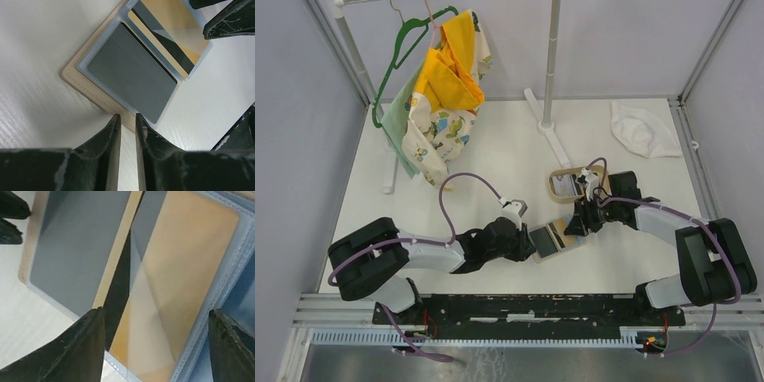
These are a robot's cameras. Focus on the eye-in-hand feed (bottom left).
Depth estimate for pixel (187, 214), please.

160 millimeters.

Which is closer to where the photo was taken from, pixel (120, 359) or pixel (6, 261)?

Pixel (120, 359).

Which is the more distant of pixel (117, 298) and pixel (30, 259)?

Pixel (30, 259).

At what distance from the camera does pixel (135, 211) appear?

177 millimeters.

how far away is pixel (30, 259) from pixel (187, 214)

112 millimeters.

Estimate the distance between the camera and pixel (127, 218).

180 millimeters.

